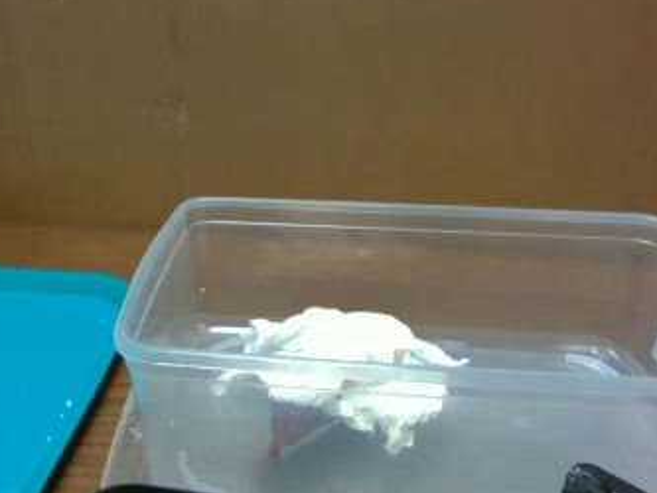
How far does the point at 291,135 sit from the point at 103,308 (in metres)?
0.233

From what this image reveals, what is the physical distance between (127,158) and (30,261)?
5.28 inches

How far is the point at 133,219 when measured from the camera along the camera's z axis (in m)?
0.630

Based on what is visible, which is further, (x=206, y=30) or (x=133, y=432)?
(x=206, y=30)

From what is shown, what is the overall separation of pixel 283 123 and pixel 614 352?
324 mm

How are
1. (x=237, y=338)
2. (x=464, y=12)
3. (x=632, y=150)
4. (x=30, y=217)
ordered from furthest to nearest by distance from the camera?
(x=30, y=217) → (x=632, y=150) → (x=464, y=12) → (x=237, y=338)

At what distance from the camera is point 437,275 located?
0.441 m

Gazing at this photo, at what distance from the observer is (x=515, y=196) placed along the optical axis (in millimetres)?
609

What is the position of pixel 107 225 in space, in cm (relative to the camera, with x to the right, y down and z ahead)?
(-22.7, -2.1, 63.4)

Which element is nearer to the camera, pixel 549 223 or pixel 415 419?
pixel 415 419

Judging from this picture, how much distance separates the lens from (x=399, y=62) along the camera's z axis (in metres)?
0.561

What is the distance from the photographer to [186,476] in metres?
0.294

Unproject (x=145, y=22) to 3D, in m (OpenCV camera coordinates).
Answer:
(-0.162, -0.197, 0.551)

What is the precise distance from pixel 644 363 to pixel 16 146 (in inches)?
22.10

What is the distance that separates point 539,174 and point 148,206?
0.366 meters

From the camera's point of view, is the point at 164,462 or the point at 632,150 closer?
the point at 164,462

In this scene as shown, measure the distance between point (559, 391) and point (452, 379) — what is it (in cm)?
4.2

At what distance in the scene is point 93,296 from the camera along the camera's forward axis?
48.8cm

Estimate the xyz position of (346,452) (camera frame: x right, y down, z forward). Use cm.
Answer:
(0.7, 9.2, 28.5)

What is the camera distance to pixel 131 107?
0.582 meters

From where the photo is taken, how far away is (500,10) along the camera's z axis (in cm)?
54.2

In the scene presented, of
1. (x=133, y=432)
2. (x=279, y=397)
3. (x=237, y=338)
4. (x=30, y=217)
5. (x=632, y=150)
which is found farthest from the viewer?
(x=30, y=217)

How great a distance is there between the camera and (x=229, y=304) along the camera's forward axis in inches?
17.29
